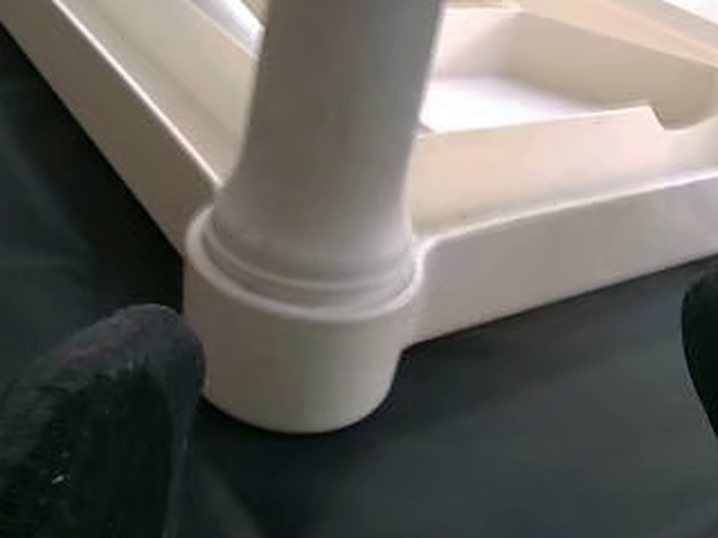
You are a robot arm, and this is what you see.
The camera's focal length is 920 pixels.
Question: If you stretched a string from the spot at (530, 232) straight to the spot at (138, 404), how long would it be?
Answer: About 7.3 inches.

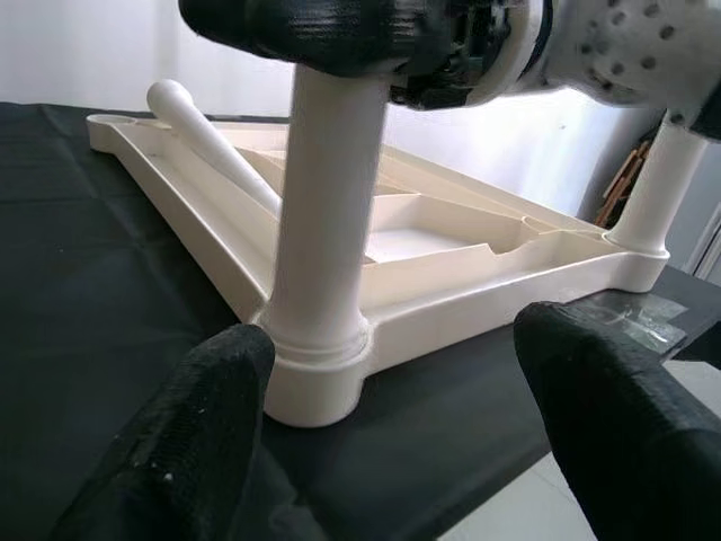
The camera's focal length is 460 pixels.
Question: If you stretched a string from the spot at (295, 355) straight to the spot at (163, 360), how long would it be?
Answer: About 3.1 inches.

